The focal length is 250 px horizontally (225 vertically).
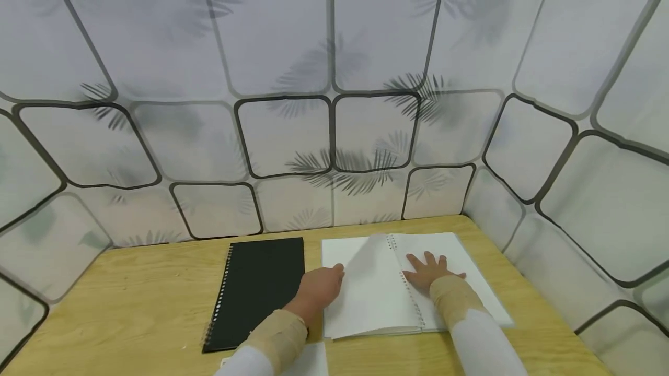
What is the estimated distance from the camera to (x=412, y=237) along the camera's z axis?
0.653m

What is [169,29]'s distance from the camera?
0.403 meters

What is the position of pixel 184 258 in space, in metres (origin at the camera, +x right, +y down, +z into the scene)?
(-0.362, 0.191, 0.610)

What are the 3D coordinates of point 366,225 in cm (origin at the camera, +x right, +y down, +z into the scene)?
(9.2, 11.9, 70.4)

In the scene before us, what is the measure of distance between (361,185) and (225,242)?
0.390 meters

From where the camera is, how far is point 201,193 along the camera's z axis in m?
0.594

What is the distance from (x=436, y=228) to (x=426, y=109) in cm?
35.6

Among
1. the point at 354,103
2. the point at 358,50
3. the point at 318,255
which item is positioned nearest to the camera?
the point at 358,50

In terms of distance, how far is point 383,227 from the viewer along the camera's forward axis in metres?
0.691

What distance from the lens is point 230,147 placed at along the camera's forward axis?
523mm

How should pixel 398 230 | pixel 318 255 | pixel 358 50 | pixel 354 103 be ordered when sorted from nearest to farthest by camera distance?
1. pixel 358 50
2. pixel 354 103
3. pixel 318 255
4. pixel 398 230

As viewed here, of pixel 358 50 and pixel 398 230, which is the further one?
pixel 398 230

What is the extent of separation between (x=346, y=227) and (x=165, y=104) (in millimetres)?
514

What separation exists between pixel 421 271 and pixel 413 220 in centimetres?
20.6

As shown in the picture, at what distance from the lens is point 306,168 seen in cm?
59.5

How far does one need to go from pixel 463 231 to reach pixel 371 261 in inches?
11.26

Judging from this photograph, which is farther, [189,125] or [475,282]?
[475,282]

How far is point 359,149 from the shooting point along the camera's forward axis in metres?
0.582

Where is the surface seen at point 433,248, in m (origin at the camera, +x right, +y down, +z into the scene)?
(0.249, 0.168, 0.626)

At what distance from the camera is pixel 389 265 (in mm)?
580

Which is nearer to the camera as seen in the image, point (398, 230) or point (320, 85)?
point (320, 85)

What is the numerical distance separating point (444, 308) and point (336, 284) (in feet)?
0.613

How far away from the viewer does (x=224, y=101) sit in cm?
46.7
